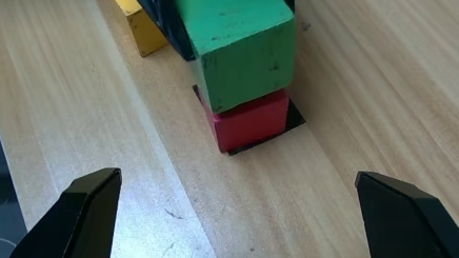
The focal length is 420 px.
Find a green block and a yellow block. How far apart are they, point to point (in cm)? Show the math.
Green block: at (241, 26), depth ≈ 17.1 cm
Yellow block: at (150, 38), depth ≈ 26.8 cm
Gap in the image plane ≈ 5.6 cm
Depth gap = 26.8 - 17.1 = 9.7 cm
Distance = √(gap in the image plane² + depth gap²) = √(5.6² + 9.7²) = 11.2 cm
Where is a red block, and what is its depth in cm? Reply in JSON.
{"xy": [257, 119], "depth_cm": 22.2}
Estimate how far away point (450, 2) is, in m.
0.267
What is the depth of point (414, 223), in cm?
9.7
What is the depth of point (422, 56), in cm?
25.6
